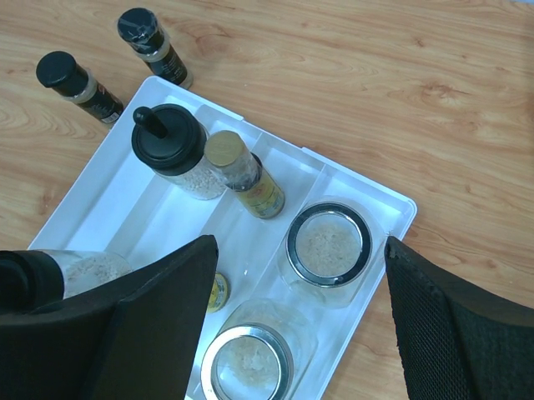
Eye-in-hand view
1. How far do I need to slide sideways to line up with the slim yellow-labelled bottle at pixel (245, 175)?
Left by 4.6 centimeters
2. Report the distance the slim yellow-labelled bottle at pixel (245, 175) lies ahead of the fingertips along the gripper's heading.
11.6 centimeters
